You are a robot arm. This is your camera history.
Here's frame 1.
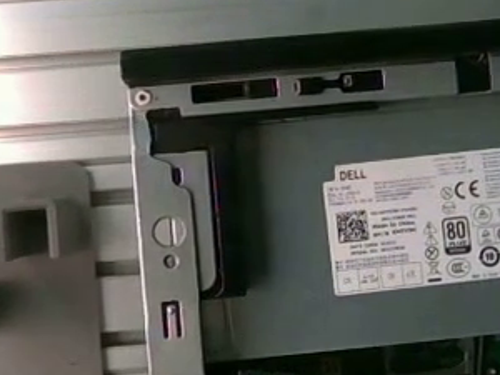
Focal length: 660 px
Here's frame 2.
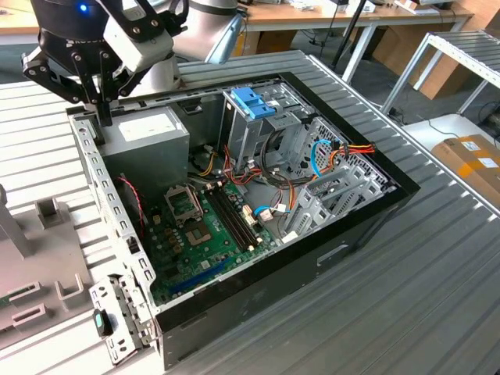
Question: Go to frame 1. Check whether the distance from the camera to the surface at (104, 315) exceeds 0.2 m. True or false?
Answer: true

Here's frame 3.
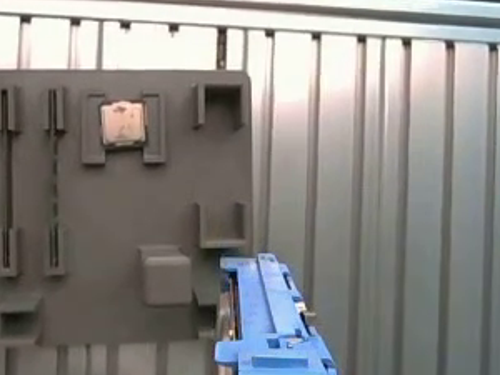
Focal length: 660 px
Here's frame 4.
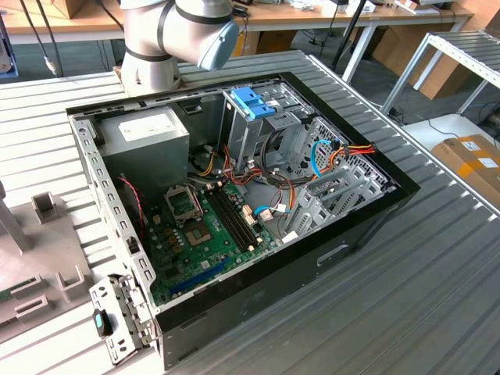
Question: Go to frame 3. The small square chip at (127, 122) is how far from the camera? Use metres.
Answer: 0.513 m

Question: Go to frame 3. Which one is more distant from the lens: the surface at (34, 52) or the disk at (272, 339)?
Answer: the surface at (34, 52)

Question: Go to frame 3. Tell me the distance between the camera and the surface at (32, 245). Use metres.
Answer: 0.508 m

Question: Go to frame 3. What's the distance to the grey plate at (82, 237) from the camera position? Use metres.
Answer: 0.519 m

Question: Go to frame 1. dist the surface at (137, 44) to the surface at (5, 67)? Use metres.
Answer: 0.076 m

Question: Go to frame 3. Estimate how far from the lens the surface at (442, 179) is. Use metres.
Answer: 0.576 m

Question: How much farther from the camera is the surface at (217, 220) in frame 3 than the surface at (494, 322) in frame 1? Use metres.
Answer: 0.304 m

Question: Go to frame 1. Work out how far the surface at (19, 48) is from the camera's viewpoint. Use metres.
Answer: 0.367 m

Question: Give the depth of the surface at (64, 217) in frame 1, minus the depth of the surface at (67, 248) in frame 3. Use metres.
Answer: -0.180 m

